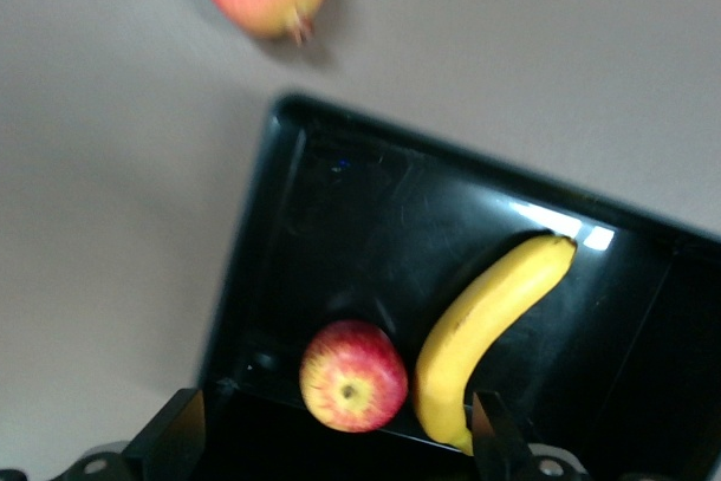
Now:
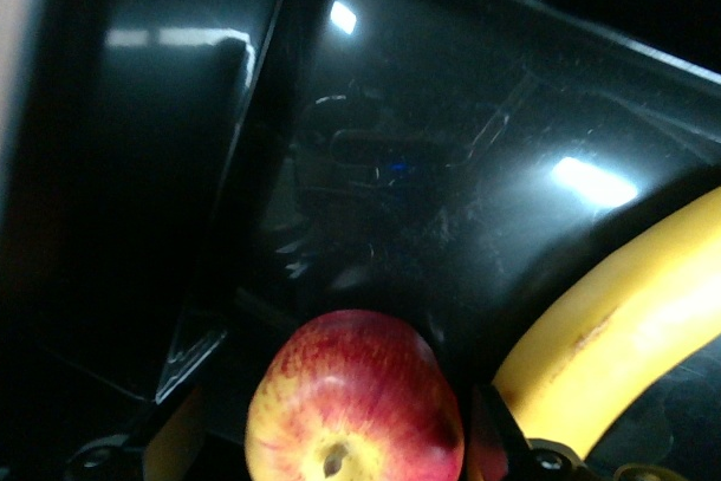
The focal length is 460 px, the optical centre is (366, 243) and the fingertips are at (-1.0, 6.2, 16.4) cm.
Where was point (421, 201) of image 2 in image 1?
[377, 260]
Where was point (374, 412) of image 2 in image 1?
[365, 367]
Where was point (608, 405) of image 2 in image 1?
[472, 355]
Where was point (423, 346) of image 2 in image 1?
[384, 335]
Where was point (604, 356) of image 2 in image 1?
[468, 332]
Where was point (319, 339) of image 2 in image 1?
[334, 336]
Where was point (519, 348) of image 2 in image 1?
[431, 332]
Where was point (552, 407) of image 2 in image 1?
[447, 359]
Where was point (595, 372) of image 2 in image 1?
[465, 340]
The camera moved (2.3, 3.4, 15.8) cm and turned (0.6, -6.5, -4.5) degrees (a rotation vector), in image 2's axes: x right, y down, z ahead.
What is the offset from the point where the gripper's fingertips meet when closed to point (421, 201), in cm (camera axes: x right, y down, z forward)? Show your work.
In image 1: (377, 260)
Lens distortion: small
Without the rotation = (377, 260) rotated by (-0.6, 6.5, 4.5) degrees = (428, 268)
Disparity in y = 268 - 201 = 67 px
Pixels from centre = 268 - 243 = 25 px
Depth = (focal length × move down - pixels from centre × move ahead) / disparity = (460 × 3.4 - 25 × 15.8) / 67 = (1564 - 395) / 67 = 1169 / 67 = 17.4 cm
Right of the camera = (x - centre x) × depth / focal length = (421 - 366) × 17.4 / 460 = 2.1 cm
Down from the camera = (y - centre y) × depth / focal length = (201 - 243) × 17.4 / 460 = -1.6 cm
Offset = (right, down, depth) - fingertips = (2.1, -1.6, 17.4) - (-1.0, 6.2, 16.4) = (3.1, -7.8, 1.0) cm
Would the fingertips close on that exact spot? no
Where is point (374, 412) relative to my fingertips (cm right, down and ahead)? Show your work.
In image 1: (365, 367)
Lens distortion: small
Without the rotation = (365, 367) rotated by (-0.6, 6.5, 4.5) degrees = (407, 374)
Disparity in y = 374 - 412 = -38 px
Pixels from centre = 374 - 243 = 131 px
Depth = (focal length × move down - pixels from centre × move ahead) / disparity = (460 × 3.4 - 131 × 15.8) / (-38) = (1564 - 2069.8) / (-38) = -505.8 / (-38) = 13.3 cm
Right of the camera = (x - centre x) × depth / focal length = (374 - 366) × 13.3 / 460 = 0.2 cm
Down from the camera = (y - centre y) × depth / focal length = (412 - 243) × 13.3 / 460 = 4.9 cm
Offset = (right, down, depth) - fingertips = (0.2, 4.9, 13.3) - (-1.0, 6.2, 16.4) = (1.2, -1.3, -3.1) cm
Would the fingertips close on that exact spot? maybe
